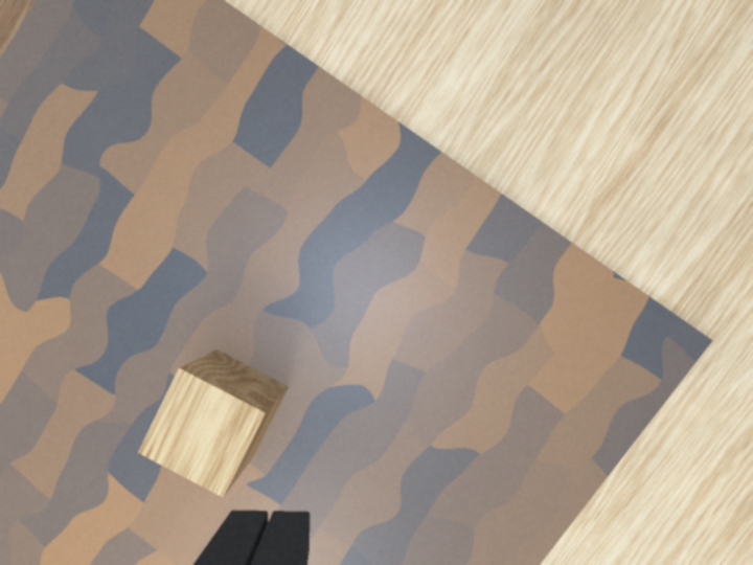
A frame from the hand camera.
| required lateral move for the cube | left |
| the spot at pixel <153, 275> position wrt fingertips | 4 inches to the left, 2 inches up, 6 inches forward |
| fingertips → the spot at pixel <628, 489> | 9 inches |
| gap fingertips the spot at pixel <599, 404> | 8 inches |
